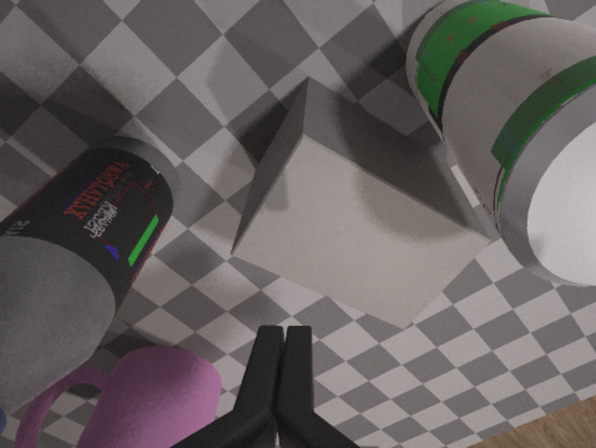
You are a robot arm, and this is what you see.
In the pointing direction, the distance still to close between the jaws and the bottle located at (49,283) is 0.013 metres.
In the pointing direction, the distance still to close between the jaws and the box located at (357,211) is 0.045 metres.
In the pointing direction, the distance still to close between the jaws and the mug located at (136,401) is 0.073 metres.
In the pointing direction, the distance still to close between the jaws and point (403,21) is 0.121 metres.
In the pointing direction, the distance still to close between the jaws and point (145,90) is 0.116 metres.
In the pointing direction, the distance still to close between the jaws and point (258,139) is 0.118 metres.
